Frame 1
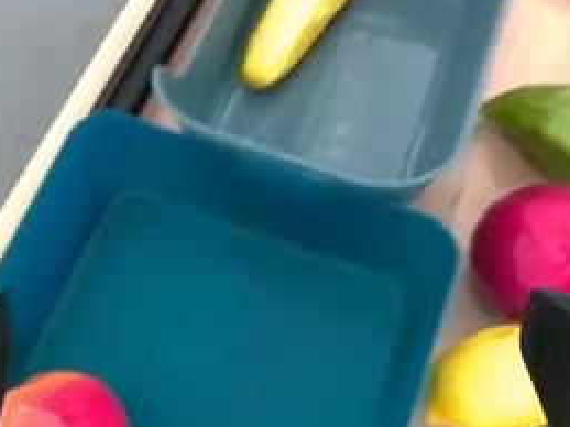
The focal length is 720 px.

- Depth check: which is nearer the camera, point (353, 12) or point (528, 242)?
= point (528, 242)
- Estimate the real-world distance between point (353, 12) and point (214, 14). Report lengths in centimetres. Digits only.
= 10.0
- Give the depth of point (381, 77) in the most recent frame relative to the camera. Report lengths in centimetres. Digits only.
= 42.1
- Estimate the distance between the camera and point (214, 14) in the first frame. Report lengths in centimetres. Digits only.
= 37.9
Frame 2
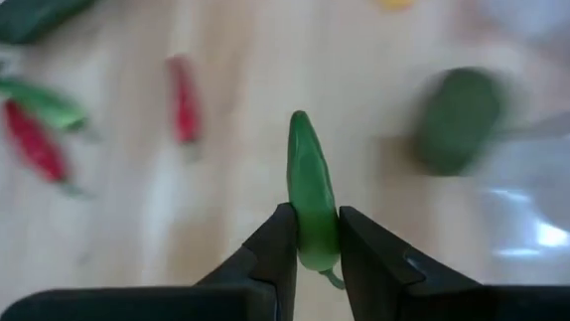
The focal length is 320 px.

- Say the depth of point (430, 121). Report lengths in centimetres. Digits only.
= 18.0
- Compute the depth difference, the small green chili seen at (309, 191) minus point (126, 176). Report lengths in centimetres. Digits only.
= -8.7
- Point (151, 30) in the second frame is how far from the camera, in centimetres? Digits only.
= 20.1
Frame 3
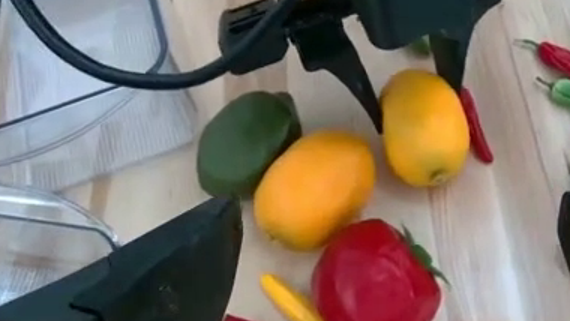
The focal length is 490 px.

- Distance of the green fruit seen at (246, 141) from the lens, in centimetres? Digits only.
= 29.5
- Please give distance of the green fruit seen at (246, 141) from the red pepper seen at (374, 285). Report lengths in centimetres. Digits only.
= 11.4
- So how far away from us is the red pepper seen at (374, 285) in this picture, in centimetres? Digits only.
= 23.4
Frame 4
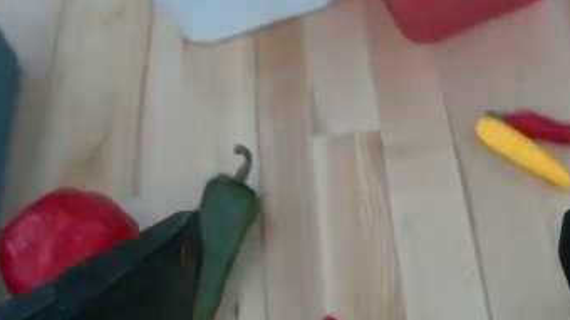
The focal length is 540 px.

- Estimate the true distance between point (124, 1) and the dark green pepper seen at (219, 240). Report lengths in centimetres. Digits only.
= 22.2
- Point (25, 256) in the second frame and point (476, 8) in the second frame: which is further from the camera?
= point (476, 8) in the second frame
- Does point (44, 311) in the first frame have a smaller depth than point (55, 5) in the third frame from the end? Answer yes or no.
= No.
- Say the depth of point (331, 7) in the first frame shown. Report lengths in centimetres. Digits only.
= 41.4
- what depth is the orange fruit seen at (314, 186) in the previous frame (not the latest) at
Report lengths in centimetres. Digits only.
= 27.0
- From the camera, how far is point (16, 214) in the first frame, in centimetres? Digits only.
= 38.0
